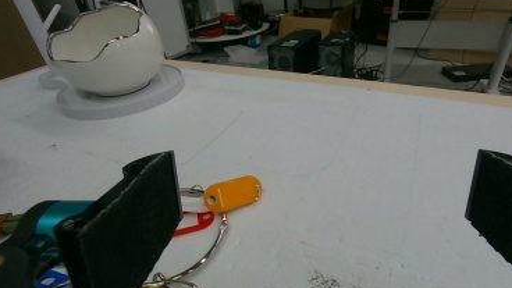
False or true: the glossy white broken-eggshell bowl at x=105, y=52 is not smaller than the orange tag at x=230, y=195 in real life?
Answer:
true
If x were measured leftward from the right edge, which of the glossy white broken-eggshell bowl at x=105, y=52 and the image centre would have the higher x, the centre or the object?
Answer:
the object
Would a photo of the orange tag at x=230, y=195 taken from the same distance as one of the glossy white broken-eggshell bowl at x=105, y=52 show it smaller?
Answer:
yes
